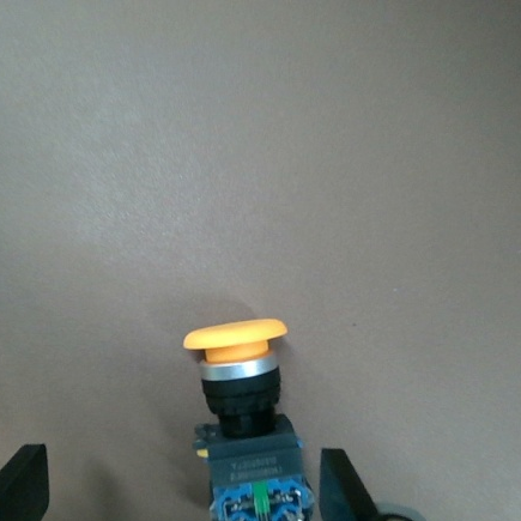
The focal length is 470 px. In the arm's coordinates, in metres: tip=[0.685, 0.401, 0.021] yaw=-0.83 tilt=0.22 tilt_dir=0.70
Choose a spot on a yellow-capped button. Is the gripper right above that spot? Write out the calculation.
Yellow-capped button: at (246, 449)
Spot straight below the gripper: (191, 441)
Error right in the image ~ 0.020 m
Error up in the image ~ 0.003 m
Image right, in the arm's axes = (cos(yaw), sin(yaw)) = (cos(-0.83), sin(-0.83)) = (0.675, -0.738)
Image up, in the arm's axes = (-sin(yaw), cos(yaw)) = (0.738, 0.675)
Move = error right * image right + error up * image up = 0.020 * (0.675, -0.738) + 0.003 * (0.738, 0.675) = (0.016, -0.013) m
New position = tip + move = (0.685, 0.401) + (0.016, -0.013) = (0.701, 0.388) m
Distance to move = sqrt(0.016**2 + (-0.013)**2) = 0.021 m
Lined up (within 0.02 m)? 0.021 >= 0.02, so no
